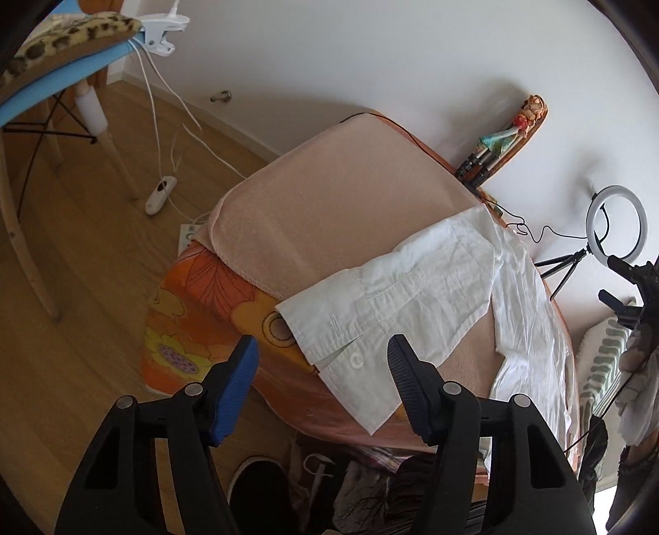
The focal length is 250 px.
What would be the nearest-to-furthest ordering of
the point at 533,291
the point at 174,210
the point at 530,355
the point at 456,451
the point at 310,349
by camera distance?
the point at 456,451 → the point at 310,349 → the point at 530,355 → the point at 533,291 → the point at 174,210

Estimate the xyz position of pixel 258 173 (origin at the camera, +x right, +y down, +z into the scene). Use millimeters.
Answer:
(-61, -91, 215)

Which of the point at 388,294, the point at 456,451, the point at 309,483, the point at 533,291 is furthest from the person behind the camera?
the point at 533,291

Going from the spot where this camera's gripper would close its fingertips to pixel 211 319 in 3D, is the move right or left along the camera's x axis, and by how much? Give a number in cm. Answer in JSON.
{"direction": "left", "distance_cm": 7.2}

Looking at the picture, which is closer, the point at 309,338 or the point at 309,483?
the point at 309,338

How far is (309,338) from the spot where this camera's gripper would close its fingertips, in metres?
0.02

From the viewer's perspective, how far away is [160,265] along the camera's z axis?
1.514 feet

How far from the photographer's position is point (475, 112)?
0.45m

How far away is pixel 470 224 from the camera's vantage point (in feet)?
1.15

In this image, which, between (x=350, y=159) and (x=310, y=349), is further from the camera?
(x=350, y=159)

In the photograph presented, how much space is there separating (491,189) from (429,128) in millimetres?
244

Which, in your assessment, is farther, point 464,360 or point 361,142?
point 361,142

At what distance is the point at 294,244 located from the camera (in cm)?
18.9

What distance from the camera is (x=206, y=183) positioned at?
62.2 centimetres

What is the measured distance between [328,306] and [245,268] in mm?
59

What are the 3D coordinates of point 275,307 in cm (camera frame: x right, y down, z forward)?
(-2.9, 2.1, 15.0)

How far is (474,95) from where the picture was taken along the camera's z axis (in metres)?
0.43

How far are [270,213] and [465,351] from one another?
22.0 cm

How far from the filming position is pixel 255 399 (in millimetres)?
415

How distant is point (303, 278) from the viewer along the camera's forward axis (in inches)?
6.94

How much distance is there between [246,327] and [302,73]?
0.71 meters

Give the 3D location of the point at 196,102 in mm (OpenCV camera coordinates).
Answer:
(-480, -639, 698)

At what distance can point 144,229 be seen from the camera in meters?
0.47

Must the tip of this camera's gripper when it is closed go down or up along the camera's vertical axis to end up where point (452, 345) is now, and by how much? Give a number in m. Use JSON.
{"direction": "down", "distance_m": 0.031}

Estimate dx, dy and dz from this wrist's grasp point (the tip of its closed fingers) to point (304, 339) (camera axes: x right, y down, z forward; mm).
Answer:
(-12, 5, 17)

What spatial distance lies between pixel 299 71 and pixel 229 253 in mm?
671

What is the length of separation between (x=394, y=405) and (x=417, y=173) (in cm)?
37.9
